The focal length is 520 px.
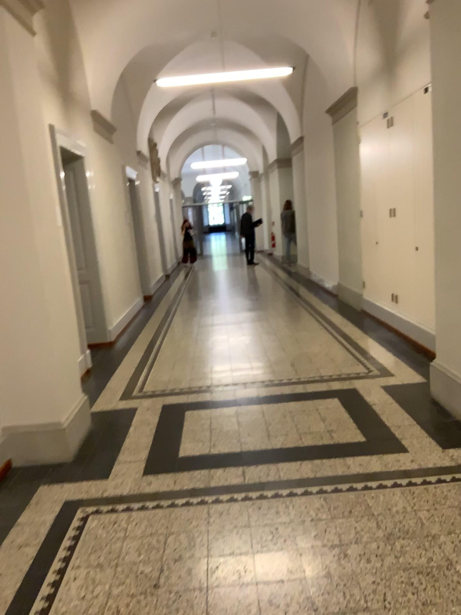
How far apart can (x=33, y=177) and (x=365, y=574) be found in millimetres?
2886

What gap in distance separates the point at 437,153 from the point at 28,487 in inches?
130

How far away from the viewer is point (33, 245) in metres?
3.26

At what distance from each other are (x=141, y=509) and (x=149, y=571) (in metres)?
0.52

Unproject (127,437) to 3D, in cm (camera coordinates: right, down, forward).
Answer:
(-74, 93, 365)

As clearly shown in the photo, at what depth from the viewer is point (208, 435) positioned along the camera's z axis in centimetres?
358

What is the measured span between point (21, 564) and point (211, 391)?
91.4 inches

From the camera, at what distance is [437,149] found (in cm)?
343

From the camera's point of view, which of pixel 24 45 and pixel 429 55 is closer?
pixel 24 45

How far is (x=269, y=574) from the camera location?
214 centimetres

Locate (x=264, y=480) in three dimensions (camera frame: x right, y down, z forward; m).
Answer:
(0.18, 0.98, 2.89)

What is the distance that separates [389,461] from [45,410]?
2147mm

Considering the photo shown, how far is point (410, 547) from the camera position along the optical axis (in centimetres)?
223

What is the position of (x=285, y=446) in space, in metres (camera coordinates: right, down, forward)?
(0.35, 0.90, 3.30)

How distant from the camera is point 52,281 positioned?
3.42 metres

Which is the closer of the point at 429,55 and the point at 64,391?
the point at 64,391

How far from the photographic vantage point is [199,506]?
2.68 meters

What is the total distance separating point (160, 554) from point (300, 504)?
0.74 metres

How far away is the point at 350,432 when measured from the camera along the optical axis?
11.3 ft

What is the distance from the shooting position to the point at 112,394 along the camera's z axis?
4.59 m
